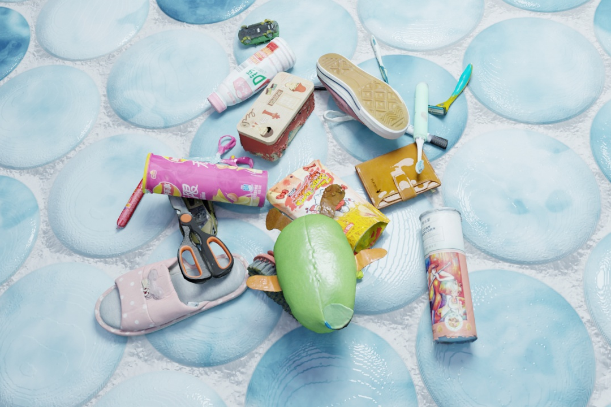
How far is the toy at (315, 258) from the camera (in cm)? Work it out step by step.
Edge pixels: (342, 188), (280, 304)
Actual size parallel to the image plane ≈ 20.7 cm
Apparent size = √((342 - 280)² + (304 - 188)²) = 132 px
Focal length ≈ 520 px
Distance from the camera = focal length · actual size / apparent size = 520 · 20.7 / 132 = 81.5 cm
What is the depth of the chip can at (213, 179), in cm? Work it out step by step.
Edge pixels: (144, 172), (267, 189)
Actual size parallel to the image plane ≈ 22.1 cm
Apparent size = √((267 - 144)² + (189 - 172)²) = 124 px
Distance from the camera = focal length · actual size / apparent size = 520 · 22.1 / 124 = 92.7 cm
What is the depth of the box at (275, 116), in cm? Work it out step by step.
Edge pixels: (302, 78), (250, 153)
Actual size parallel to the image plane ≈ 17.9 cm
Apparent size = √((302 - 250)² + (153 - 78)²) = 91 px
Distance from the camera = focal length · actual size / apparent size = 520 · 17.9 / 91 = 102.3 cm
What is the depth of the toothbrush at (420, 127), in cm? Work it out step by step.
Edge pixels: (420, 82), (420, 173)
Actual size parallel to the image plane ≈ 17.2 cm
Apparent size = 173 - 82 = 91 px
Distance from the camera = focal length · actual size / apparent size = 520 · 17.2 / 91 = 98.3 cm
